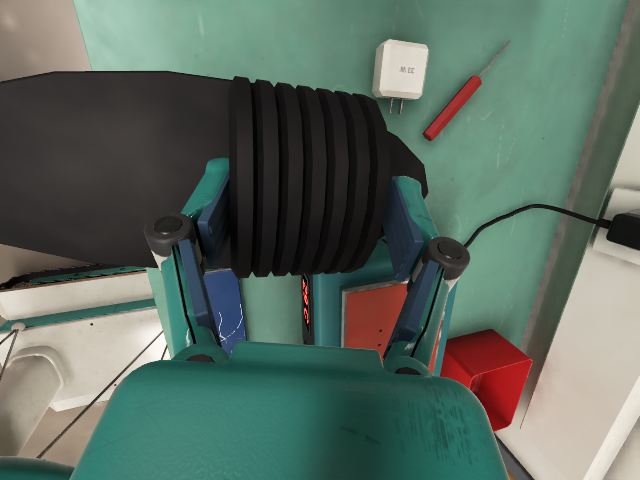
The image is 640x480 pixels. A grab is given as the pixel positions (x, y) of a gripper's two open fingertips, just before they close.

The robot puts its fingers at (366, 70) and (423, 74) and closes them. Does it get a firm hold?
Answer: Yes

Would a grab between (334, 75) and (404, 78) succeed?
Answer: No

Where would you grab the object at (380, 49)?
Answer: [[358, 81], [431, 67]]

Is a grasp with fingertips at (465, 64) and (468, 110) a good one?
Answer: Yes

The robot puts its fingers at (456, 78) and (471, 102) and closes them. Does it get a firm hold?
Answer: Yes

